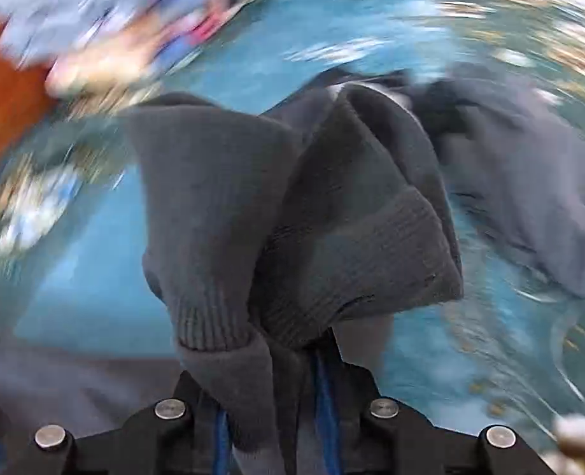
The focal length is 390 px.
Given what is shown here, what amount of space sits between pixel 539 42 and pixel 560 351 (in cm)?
75.5

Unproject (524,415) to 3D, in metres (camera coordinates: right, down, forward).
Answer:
(0.183, 0.138, 0.242)

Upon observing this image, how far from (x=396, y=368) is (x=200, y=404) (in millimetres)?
247

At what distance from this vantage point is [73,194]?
60.1 centimetres

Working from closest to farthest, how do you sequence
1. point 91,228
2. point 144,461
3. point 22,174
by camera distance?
point 144,461 < point 91,228 < point 22,174

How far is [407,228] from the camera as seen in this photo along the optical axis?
0.103 m

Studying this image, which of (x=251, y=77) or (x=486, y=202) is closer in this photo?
(x=486, y=202)

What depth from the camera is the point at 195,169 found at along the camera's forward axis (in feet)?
0.291

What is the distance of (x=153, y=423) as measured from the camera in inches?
3.00

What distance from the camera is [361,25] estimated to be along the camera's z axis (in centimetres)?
87.1

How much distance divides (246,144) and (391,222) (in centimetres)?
4.4

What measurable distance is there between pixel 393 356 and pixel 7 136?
1.074 meters

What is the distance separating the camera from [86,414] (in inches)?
11.76

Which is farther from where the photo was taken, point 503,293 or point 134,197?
point 134,197

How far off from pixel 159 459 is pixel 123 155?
676mm

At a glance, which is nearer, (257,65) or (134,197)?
(134,197)

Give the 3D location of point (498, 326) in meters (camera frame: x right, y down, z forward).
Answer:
(0.181, 0.077, 0.302)

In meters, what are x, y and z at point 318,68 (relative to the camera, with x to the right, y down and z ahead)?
(0.055, -0.335, 0.725)

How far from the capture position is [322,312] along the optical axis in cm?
10.4

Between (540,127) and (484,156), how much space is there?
70 millimetres

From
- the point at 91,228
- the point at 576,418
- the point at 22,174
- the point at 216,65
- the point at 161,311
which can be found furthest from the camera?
the point at 216,65

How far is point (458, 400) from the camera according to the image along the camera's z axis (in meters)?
0.267

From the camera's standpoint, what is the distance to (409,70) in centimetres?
65.0
